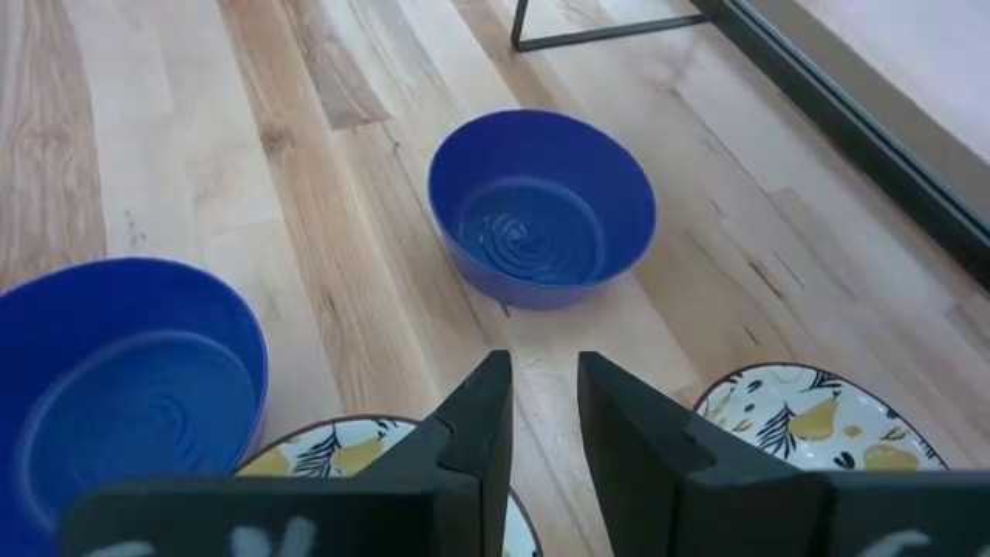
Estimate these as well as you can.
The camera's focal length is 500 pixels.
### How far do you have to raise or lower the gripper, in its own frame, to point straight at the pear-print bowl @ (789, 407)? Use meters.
It's 0.074 m down in the gripper's frame.

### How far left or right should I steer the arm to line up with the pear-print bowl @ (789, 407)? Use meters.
Estimate: 0.118 m right.

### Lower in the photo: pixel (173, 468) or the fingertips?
In the photo, pixel (173, 468) appears lower than the fingertips.

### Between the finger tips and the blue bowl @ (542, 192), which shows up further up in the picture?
The blue bowl @ (542, 192) is further up in the picture.

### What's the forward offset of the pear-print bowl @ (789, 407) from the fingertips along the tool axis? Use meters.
0.091 m in the pointing direction.

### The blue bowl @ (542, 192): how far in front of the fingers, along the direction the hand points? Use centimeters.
It's 21.1 cm.

